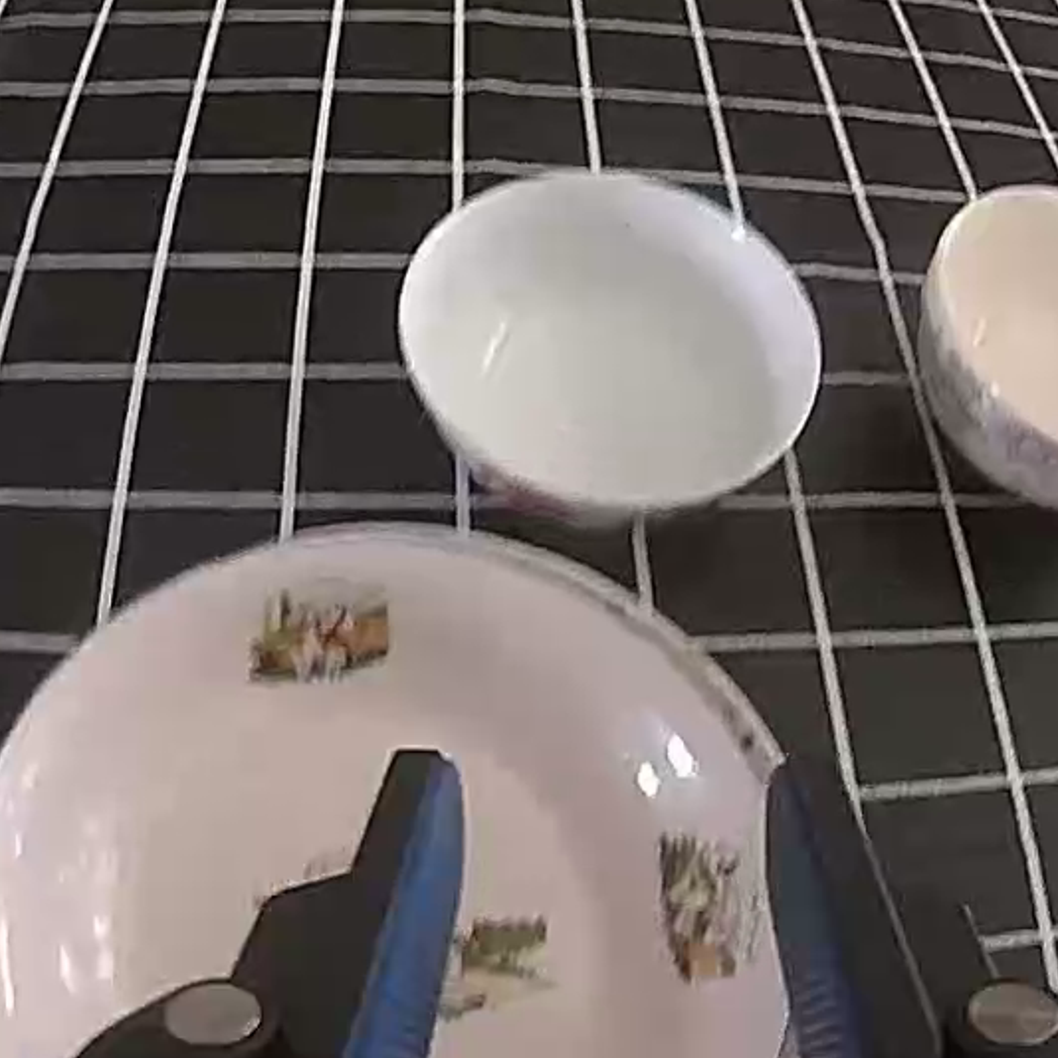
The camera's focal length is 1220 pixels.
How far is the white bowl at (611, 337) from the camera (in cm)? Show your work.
True size ≈ 11.6 cm
Edge pixels: (401, 348), (821, 348)
Size in the image = 821 − 401 = 420 px
Depth = focal length × true size / size in the image = 1220 × 11.6 / 420 = 33.7 cm
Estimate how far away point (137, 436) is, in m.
0.346
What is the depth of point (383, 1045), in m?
0.078
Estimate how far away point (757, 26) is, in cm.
50.5
